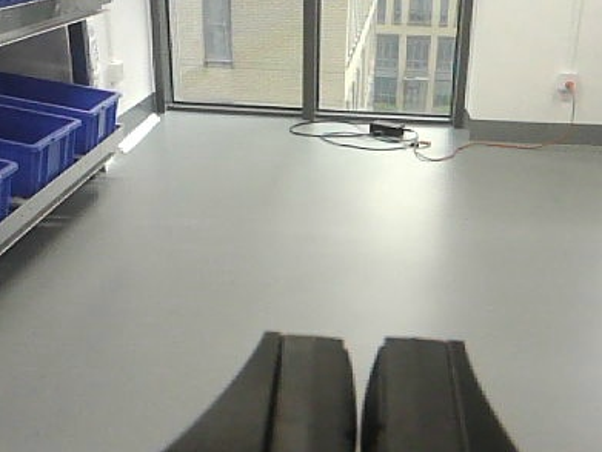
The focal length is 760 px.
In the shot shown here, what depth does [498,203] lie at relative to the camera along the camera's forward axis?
9.462ft

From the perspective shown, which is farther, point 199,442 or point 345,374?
point 345,374

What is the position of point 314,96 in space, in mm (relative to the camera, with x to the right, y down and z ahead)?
(78, -694, 4060)

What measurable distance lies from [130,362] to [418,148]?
6.948ft

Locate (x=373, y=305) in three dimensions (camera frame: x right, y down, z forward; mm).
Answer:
(201, 219, 2083)

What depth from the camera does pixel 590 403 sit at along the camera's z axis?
1.654 m

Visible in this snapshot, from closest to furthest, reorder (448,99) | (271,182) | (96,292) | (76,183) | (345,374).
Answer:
(345,374)
(96,292)
(76,183)
(271,182)
(448,99)

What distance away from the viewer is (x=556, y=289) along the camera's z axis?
2.182 metres

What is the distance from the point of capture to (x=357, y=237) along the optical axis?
254.7 cm

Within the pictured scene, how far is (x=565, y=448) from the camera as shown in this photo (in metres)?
1.508

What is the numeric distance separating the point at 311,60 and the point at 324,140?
0.555 m

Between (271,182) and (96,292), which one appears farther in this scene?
(271,182)

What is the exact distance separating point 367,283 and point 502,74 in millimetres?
1927

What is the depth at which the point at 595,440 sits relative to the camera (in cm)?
152.9

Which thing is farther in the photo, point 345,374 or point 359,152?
point 359,152

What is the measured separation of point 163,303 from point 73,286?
11.42 inches

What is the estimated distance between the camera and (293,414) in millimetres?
109

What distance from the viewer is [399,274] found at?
89.34 inches

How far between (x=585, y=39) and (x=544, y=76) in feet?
0.824

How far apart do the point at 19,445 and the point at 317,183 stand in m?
1.768

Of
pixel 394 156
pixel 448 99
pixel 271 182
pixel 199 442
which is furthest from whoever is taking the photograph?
pixel 448 99

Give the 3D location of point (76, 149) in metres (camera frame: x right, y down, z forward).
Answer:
(-0.755, -0.257, 2.625)

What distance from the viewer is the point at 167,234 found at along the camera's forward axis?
8.353 feet
